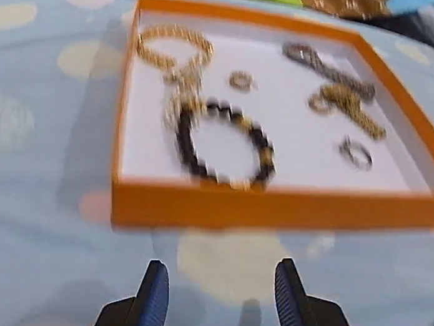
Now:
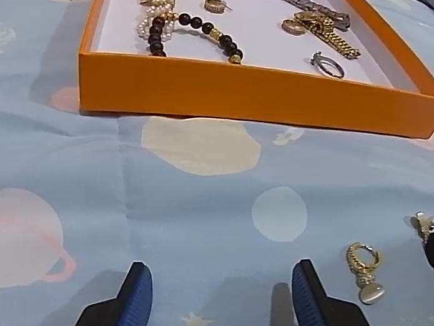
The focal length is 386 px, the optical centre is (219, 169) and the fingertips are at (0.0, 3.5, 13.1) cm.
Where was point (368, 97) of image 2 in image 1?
[399, 205]
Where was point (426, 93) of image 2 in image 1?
out of view
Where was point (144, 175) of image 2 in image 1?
[183, 303]
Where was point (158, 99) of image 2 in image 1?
[193, 219]
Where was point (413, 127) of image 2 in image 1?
out of view
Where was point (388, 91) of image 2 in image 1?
[418, 198]
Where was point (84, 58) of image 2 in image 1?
[118, 186]
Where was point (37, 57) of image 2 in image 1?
[60, 152]
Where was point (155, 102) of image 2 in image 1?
[190, 222]
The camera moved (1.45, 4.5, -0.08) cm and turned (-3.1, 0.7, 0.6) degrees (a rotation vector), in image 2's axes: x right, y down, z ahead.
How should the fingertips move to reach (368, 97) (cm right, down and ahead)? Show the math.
Same point in image 1: (399, 205)
Lens distortion: too large to triangulate
Depth by eye ≈ 18.9 cm
Right of the camera ≈ 7.8 cm
Down from the camera ≈ -3.8 cm
From the fingertips = (right, down, depth) - fingertips = (7.8, -3.8, 18.9) - (0.0, 3.5, 13.1) = (7.8, -7.3, 5.8) cm
If I closed now, would that point be between the fingertips? no
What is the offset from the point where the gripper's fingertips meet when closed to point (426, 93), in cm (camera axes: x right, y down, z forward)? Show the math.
Same point in image 1: out of view, so can't triangulate
Depth by eye ≈ 22.2 cm
Right of the camera ≈ 13.4 cm
Down from the camera ≈ -4.9 cm
From the fingertips = (right, down, depth) - fingertips = (13.4, -4.9, 22.2) - (0.0, 3.5, 13.1) = (13.4, -8.4, 9.1) cm
If I closed now, would that point be between the fingertips? no
